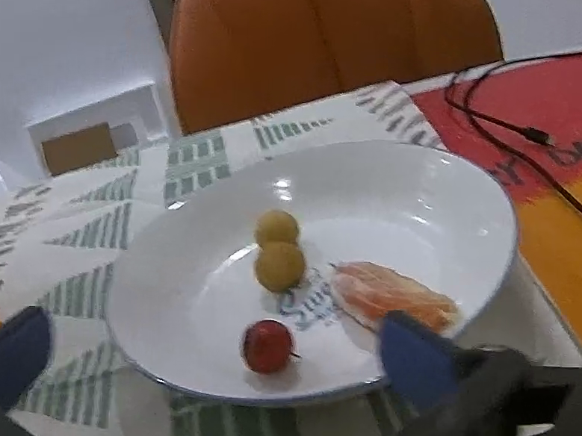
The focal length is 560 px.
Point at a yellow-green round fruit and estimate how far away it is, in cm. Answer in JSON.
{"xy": [281, 262], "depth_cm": 28.7}
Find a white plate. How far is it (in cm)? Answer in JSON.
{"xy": [418, 211], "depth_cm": 29.4}
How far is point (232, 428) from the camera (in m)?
0.224
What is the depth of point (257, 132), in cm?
52.7
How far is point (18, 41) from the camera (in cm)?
172.8
